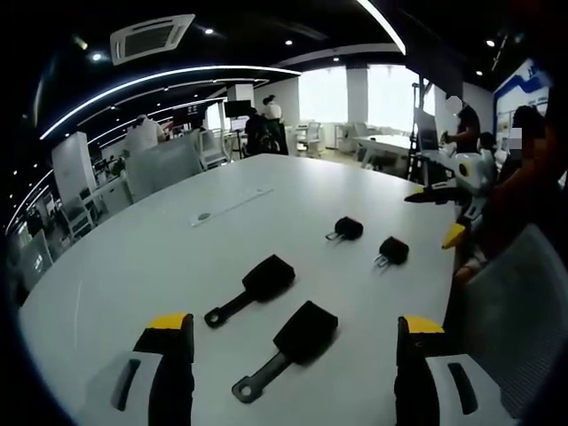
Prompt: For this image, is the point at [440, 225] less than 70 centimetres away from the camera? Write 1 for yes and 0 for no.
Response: 1

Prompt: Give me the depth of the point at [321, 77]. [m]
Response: Around 3.487 metres

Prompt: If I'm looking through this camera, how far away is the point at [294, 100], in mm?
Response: Around 4253 millimetres

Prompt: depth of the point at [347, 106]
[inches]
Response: Around 138.1 inches

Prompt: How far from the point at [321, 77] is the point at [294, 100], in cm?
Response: Around 104.4 centimetres

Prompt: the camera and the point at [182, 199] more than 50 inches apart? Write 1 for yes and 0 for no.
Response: 0

